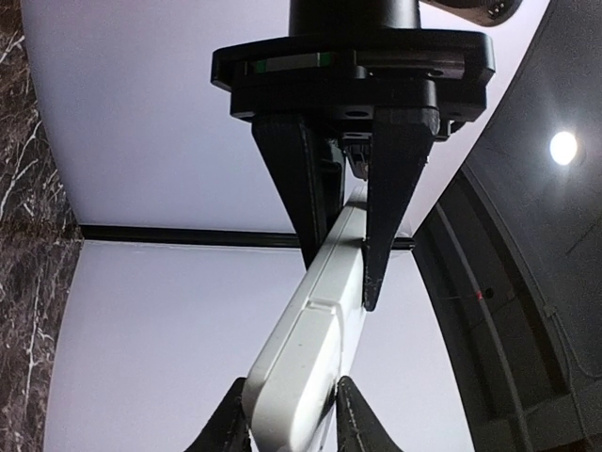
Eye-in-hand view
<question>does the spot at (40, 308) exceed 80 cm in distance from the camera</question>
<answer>no</answer>
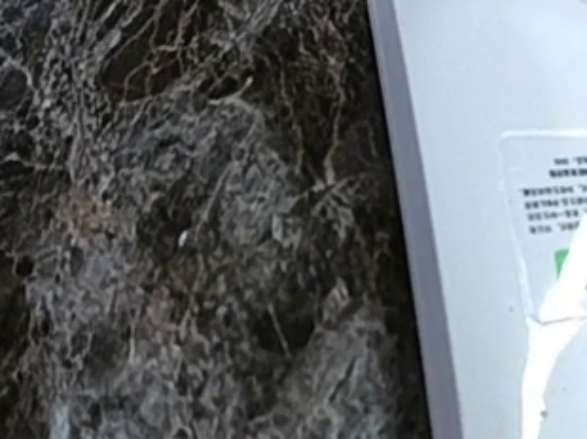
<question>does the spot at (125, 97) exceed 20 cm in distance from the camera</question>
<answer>no</answer>
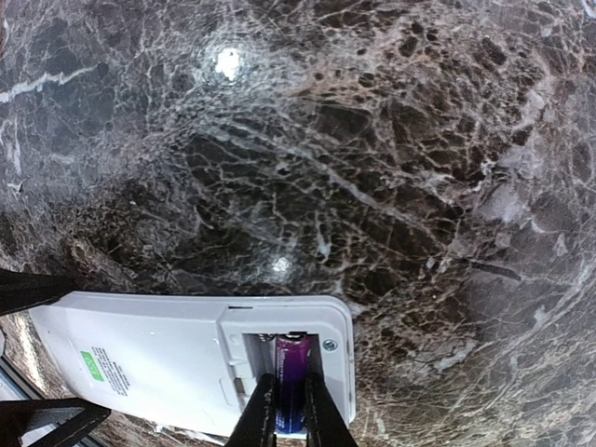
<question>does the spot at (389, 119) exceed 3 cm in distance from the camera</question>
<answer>yes</answer>
